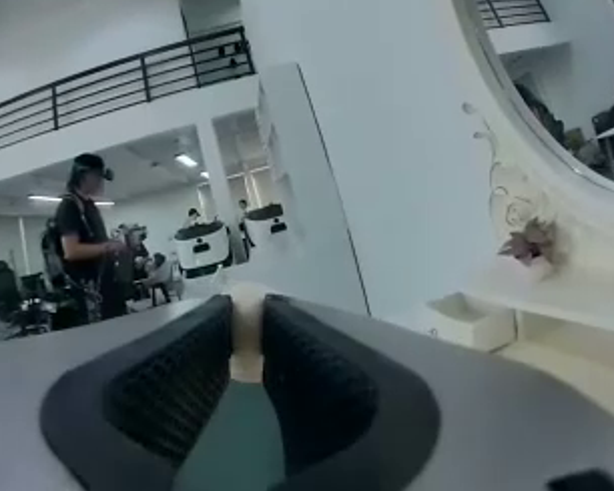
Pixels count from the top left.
Q: If you measured straight from the point at (189,149) to the point at (203,257) with a ruler, what would you get (feet)? Answer in a sentence.
A: The Euclidean distance from the point at (189,149) to the point at (203,257) measures 8.4 feet.
Q: If you measured straight from the box at (476,319) to the point at (103,291) with a ruler, what would you get (feet)? Answer in a sentence.
A: The Euclidean distance from the box at (476,319) to the point at (103,291) measures 6.3 feet.
Q: If you measured straight from the point at (344,237) to the point at (494,307) with a ruler, what would you get (feet)? Answer in a sentence.
A: The Euclidean distance from the point at (344,237) to the point at (494,307) measures 4.3 feet.
Q: If you measured straight from the point at (530,193) to the point at (207,235) with a ruler, what would you get (feet)? Answer in a sentence.
A: The Euclidean distance from the point at (530,193) to the point at (207,235) measures 9.2 feet.
Q: From the camera, how far is the point at (530,193) (feet)? Answer in a sentence.
A: Judging by eye, the point at (530,193) is 1.6 feet from the camera.
Q: From the camera's viewpoint, is the box at (476,319) closer in than the point at (203,257)?
A: yes
Q: Tell which is farther away: the point at (207,235) or the point at (103,291). Answer in a sentence.
A: Between the point at (207,235) and the point at (103,291), the more distant from the lens is the point at (207,235).
Q: I want to know how far the point at (189,149) is from the camera. [feet] Answer in a sentence.
A: Seen from the camera, the point at (189,149) lies at a depth of 15.1 feet.
